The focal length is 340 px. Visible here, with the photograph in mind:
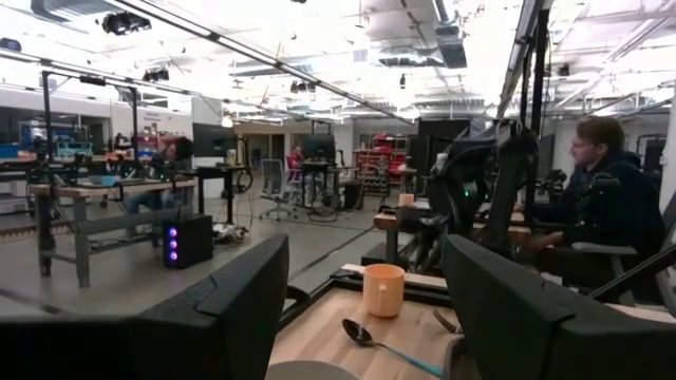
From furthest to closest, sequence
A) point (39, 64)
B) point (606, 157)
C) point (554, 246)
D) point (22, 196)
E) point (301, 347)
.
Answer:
point (39, 64), point (22, 196), point (554, 246), point (606, 157), point (301, 347)

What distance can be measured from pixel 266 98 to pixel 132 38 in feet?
6.918

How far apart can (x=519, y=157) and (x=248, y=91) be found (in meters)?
5.549

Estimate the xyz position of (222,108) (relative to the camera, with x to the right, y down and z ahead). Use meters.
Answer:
(-1.940, -1.399, 5.615)

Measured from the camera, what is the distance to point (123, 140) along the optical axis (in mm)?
4672

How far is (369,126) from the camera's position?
5930mm

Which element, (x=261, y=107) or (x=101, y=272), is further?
(x=261, y=107)

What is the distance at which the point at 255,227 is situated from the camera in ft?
16.421

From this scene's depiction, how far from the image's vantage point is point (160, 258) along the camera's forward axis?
3.857 meters

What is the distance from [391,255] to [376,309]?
4.043 feet

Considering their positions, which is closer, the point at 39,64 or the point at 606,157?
the point at 606,157

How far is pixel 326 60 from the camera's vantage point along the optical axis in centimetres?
562.5

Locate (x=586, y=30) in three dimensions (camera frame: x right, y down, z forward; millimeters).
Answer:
(2980, -1974, 4092)

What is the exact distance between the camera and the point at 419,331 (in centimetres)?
65.0

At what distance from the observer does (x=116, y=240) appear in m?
3.710

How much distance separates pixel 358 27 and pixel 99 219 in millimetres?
3720

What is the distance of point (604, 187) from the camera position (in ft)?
4.751
